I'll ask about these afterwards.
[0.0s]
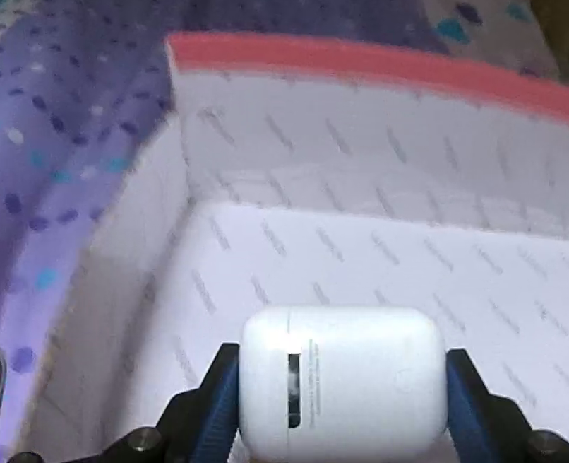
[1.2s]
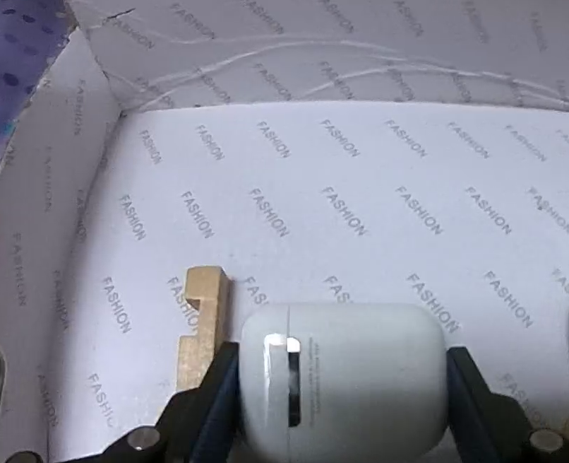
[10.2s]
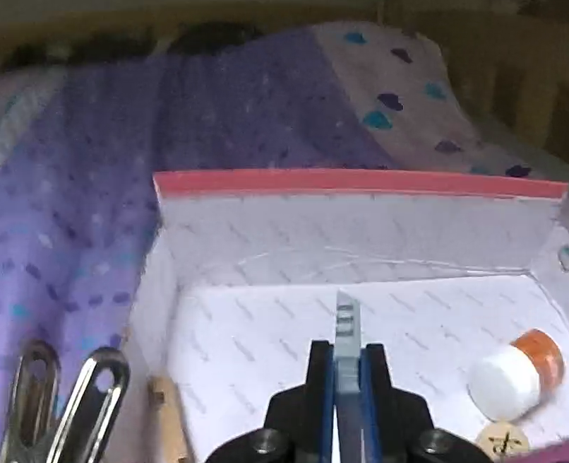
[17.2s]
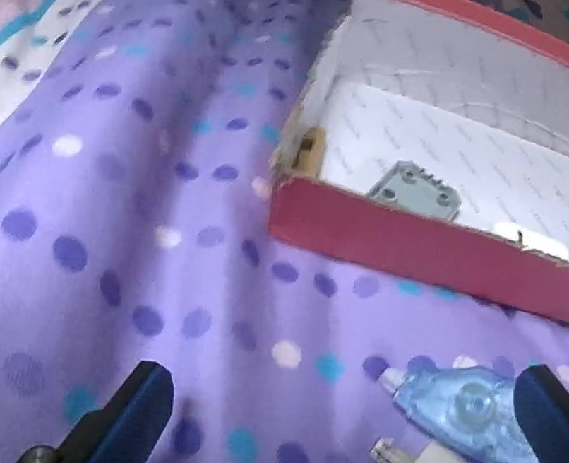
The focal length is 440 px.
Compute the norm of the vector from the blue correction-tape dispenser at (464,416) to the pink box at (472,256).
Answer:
I get 7.1 centimeters.
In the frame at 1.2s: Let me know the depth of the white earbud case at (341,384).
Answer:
The white earbud case at (341,384) sits about 9.5 centimeters away.
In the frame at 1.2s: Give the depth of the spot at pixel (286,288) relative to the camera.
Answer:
About 13.4 centimeters from the camera.
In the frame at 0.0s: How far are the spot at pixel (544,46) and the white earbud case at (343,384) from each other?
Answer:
That's roughly 60.8 centimeters.
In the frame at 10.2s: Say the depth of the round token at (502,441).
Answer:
18.8 centimeters, roughly.
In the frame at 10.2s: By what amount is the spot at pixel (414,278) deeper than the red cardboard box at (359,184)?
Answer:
By about 5.0 centimeters.
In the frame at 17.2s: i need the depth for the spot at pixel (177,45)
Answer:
It's 25.3 centimeters away.
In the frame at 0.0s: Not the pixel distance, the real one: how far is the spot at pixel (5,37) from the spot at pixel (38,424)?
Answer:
Somewhere around 36.6 centimeters.
